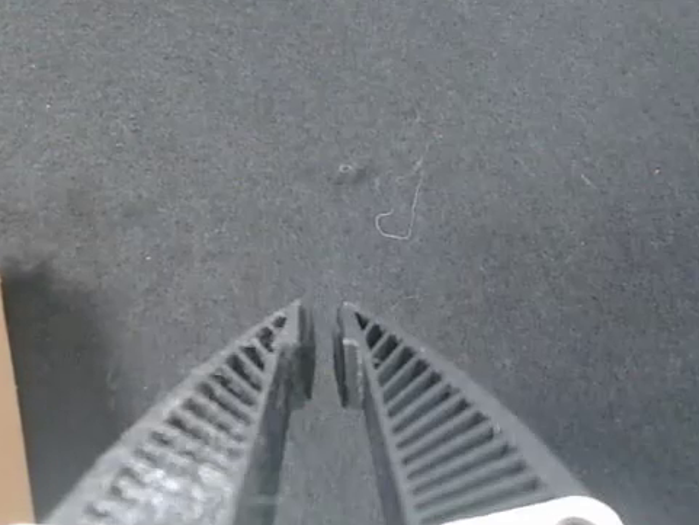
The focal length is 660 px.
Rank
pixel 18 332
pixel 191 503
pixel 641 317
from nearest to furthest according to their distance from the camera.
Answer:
pixel 191 503, pixel 641 317, pixel 18 332

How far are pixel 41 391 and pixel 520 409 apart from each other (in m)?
0.133

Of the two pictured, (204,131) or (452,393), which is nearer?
(452,393)

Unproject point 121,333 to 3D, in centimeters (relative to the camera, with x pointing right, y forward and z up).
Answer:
(-6.5, 19.3, -2.0)

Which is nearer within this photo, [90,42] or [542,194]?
[542,194]

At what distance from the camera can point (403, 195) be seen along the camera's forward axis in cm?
19.0

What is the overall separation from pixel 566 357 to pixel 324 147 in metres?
0.091

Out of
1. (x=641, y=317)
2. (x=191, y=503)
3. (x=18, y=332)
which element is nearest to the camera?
(x=191, y=503)

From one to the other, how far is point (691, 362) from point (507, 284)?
0.161ft

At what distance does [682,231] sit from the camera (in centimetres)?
17.4

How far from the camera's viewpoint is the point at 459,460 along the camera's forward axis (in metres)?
0.090

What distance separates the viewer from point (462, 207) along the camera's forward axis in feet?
0.612

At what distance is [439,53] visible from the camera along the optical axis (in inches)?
7.90

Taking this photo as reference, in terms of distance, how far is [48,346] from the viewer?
0.196 meters

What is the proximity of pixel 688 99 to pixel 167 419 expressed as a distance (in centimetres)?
16.5

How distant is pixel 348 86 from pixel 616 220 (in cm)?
8.9

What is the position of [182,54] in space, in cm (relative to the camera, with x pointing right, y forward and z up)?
(-5.5, 21.6, 6.8)

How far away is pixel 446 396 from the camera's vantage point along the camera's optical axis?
104 millimetres

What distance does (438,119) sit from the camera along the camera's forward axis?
0.195m

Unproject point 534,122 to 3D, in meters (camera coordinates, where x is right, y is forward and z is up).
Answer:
(0.054, 0.190, 0.041)

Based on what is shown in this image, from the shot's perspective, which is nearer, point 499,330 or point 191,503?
point 191,503

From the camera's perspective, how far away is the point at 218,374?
4.28 inches

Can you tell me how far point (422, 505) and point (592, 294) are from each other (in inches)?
4.22
